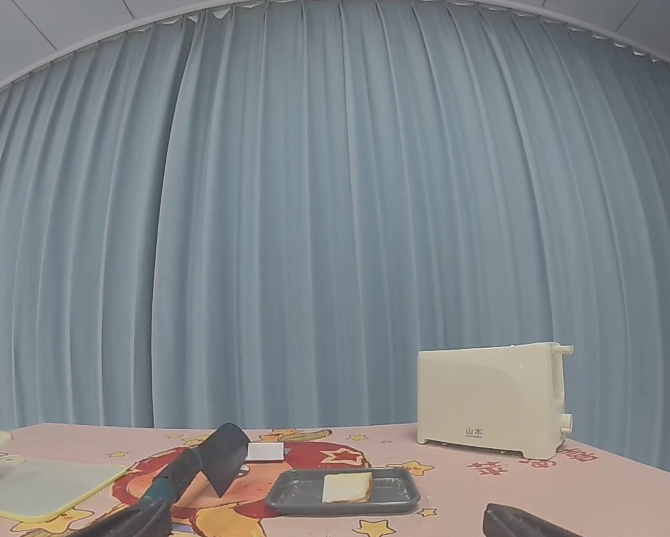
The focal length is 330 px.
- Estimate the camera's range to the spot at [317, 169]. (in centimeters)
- ~140 cm
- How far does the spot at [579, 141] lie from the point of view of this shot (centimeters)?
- ~144 cm
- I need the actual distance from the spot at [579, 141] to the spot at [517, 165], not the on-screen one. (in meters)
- ~0.43 m
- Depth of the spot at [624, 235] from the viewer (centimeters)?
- ~131 cm
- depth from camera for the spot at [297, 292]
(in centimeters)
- ~125 cm
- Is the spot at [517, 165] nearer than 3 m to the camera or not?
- yep
